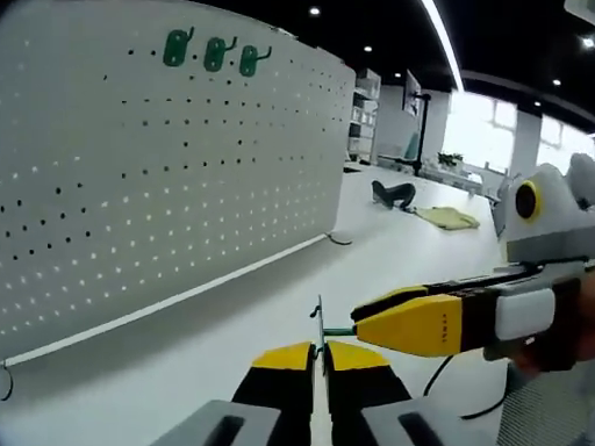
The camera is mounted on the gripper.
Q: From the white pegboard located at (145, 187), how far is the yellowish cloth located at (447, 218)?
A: I'd say 87.0 cm.
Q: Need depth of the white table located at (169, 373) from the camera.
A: About 19.4 cm from the camera.
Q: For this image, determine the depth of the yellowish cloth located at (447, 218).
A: That's 75.2 cm.
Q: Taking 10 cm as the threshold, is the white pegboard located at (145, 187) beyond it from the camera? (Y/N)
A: Y
